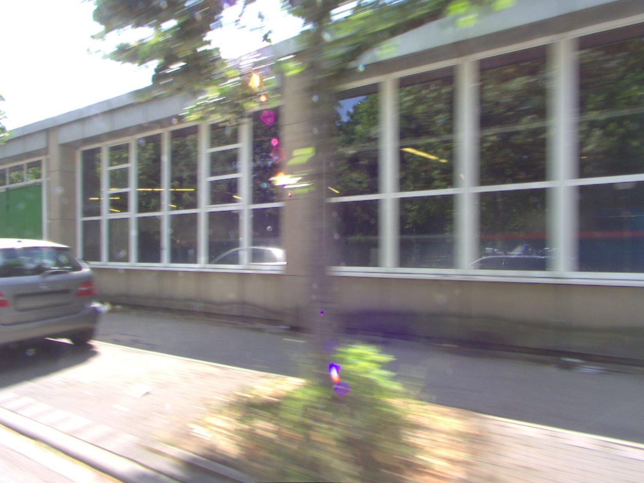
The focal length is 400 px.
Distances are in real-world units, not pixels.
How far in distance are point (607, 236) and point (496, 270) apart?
4.47ft

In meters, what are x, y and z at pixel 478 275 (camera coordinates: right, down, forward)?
(2.25, 0.48, 5.81)

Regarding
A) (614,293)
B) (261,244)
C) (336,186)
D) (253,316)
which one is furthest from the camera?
(261,244)

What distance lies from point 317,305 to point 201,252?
3095mm

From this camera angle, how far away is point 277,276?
23.9 ft

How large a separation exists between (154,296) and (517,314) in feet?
24.2

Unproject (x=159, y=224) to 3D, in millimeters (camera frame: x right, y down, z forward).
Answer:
(-3986, -403, 9507)

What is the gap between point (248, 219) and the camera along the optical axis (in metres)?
7.79

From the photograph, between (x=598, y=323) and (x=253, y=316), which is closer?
(x=598, y=323)

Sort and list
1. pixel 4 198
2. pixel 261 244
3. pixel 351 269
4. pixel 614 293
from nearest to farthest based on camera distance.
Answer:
1. pixel 614 293
2. pixel 351 269
3. pixel 261 244
4. pixel 4 198

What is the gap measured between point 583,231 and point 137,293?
876 cm

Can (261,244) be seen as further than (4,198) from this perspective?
No

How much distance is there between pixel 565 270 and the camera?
5276mm

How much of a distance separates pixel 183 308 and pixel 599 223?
7.48 m

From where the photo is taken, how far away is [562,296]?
5186mm

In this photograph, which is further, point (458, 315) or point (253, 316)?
point (253, 316)

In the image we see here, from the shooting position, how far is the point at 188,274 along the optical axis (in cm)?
836

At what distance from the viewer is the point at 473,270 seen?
584 centimetres

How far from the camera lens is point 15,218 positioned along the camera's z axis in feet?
40.8

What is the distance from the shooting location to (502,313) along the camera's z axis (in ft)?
18.1

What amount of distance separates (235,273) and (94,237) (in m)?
5.70

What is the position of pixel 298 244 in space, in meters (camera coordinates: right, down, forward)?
(-0.41, 0.05, 6.64)

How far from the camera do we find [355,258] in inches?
309
